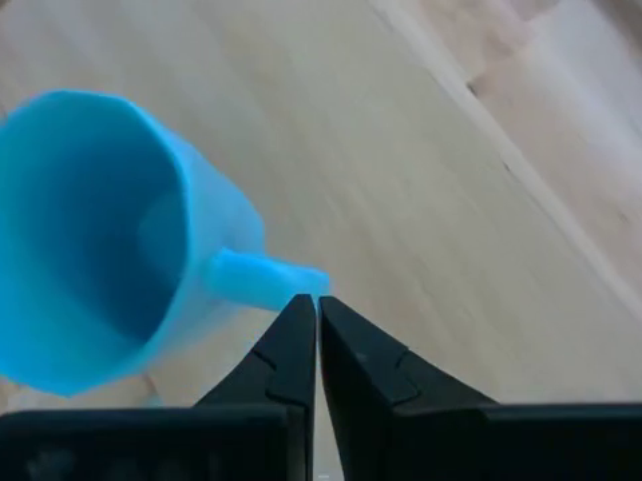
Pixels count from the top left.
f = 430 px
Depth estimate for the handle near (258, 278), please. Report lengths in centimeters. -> The handle near (258, 278) sits about 12.6 centimeters away.
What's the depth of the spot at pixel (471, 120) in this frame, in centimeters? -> Maybe 19.8 centimeters.
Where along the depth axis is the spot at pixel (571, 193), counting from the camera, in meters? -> The camera is 0.230 meters from the spot at pixel (571, 193).
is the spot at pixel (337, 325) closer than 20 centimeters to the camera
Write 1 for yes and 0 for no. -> 1
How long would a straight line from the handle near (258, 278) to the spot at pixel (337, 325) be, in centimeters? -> Roughly 4.4 centimeters.
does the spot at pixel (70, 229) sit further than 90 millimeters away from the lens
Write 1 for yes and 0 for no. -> 1
